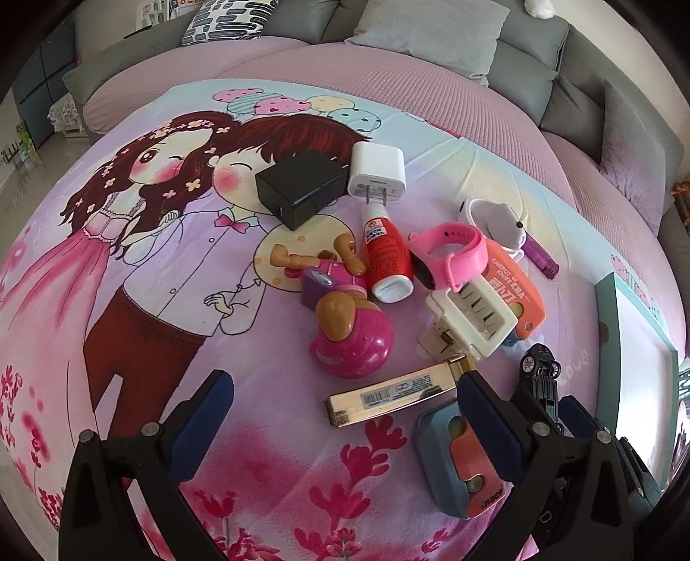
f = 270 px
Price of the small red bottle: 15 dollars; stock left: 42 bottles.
<question>How much farther than the point at (x=345, y=328) is the white charger at (x=377, y=173) from the camera (centimeters)?</question>
<answer>6 cm</answer>
<question>Give the depth of the black charger at (x=300, y=188) relative to the camera. Answer in centimeters.</question>
<answer>16 cm</answer>
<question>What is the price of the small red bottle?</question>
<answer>15 dollars</answer>
<question>The red bottle at (x=386, y=255) — depth (centimeters)?</question>
<answer>14 cm</answer>
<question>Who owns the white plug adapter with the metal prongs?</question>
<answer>I can't tell from the photo who owns the white plug adapter.</answer>
<question>Kindly provide the distance between the point at (x=393, y=395) and the white charger at (x=377, y=173). Answer in centimeters.</question>
<answer>15 cm</answer>
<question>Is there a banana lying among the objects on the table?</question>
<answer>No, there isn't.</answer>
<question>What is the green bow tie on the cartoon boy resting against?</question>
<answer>The cartoon boy's bow tie is pink, not green, and it sits at his shirt collar.</answer>
